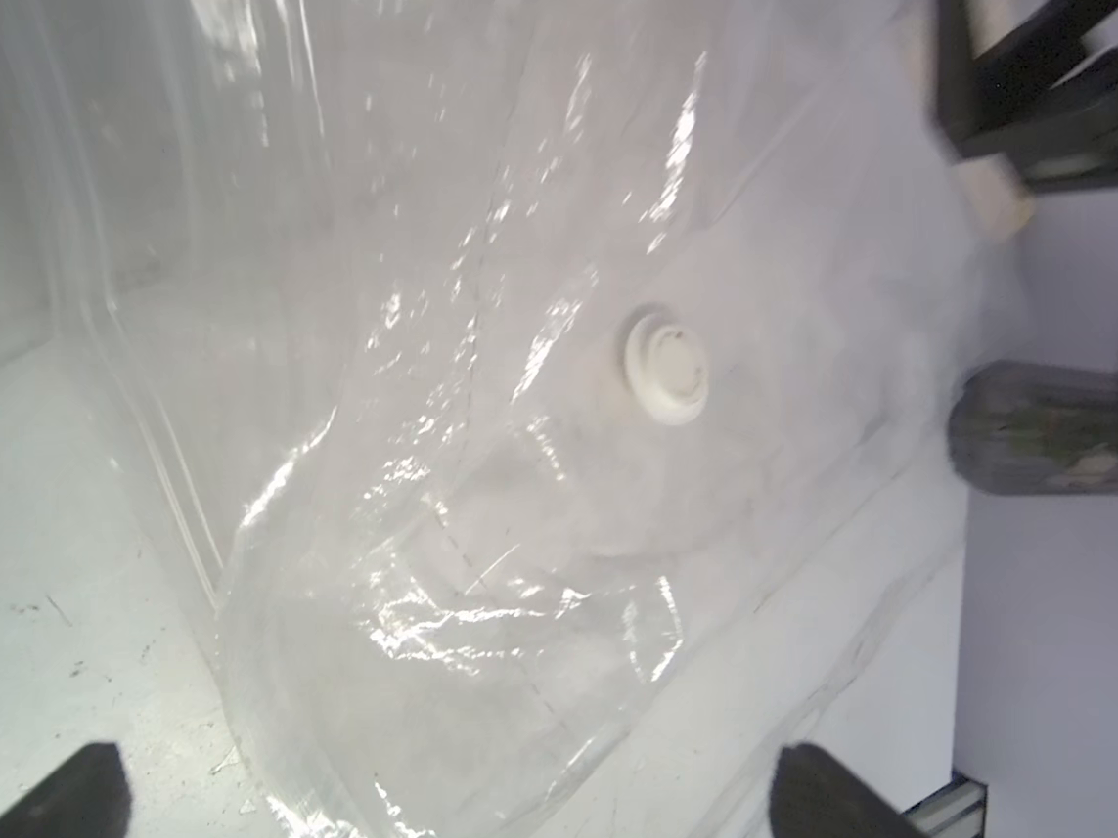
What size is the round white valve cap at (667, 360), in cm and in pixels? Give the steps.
True size ~ 5.6 cm
Edge pixels: (667, 314), (667, 424)
Size in the image = 424 - 314 = 110 px
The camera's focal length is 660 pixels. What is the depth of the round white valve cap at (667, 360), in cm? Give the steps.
Depth = focal length * true size / size in the image = 660 * 5.6 / 110 = 33.6 cm
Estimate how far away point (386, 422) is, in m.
0.268
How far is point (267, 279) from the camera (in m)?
0.242
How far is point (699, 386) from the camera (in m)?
0.369
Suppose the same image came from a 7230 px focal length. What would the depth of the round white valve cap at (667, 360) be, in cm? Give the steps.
Depth = focal length * true size / size in the image = 7230 * 5.6 / 110 = 368.1 cm
